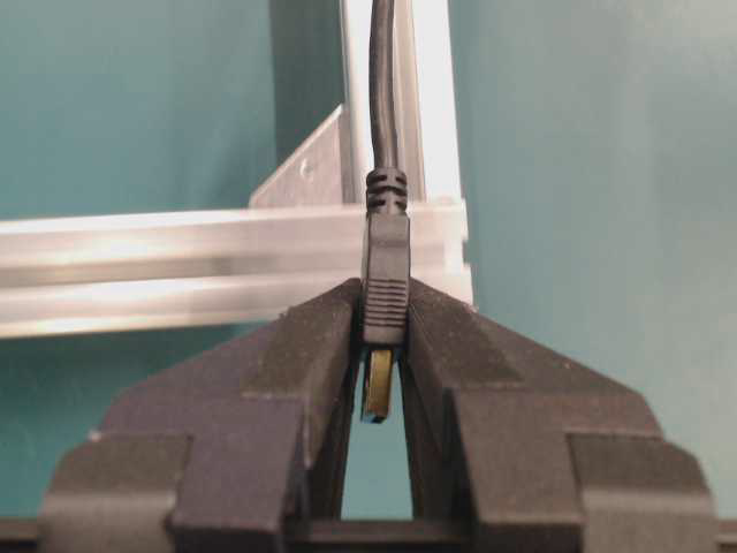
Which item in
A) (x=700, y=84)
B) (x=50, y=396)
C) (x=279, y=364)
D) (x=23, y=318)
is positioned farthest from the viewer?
(x=700, y=84)

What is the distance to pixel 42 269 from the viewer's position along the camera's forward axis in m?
0.195

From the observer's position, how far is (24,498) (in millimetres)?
215

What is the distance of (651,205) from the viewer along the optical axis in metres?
0.235

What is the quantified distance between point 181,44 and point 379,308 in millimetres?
136

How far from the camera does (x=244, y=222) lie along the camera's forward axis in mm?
198

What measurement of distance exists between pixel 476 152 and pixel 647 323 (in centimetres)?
7.7

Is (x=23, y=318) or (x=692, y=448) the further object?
(x=692, y=448)

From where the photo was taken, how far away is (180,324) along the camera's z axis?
198mm

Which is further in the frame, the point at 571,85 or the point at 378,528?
the point at 571,85

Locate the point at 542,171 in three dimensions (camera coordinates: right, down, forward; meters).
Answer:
(0.060, -0.032, 0.234)

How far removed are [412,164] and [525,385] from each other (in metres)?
0.128

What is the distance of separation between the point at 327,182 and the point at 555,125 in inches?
3.21

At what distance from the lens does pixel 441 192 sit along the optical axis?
0.663ft

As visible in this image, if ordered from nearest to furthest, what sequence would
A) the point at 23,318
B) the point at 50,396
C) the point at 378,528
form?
the point at 378,528, the point at 23,318, the point at 50,396

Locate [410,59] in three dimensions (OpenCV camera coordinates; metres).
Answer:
(0.015, -0.060, 0.207)

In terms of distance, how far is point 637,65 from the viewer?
0.783ft

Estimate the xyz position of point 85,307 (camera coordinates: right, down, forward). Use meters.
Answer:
(-0.072, 0.009, 0.194)

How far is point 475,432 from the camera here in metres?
0.075

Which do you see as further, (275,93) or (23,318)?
(275,93)

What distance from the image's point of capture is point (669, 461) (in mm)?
70

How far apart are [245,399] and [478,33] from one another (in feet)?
0.616

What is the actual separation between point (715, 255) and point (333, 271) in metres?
0.127
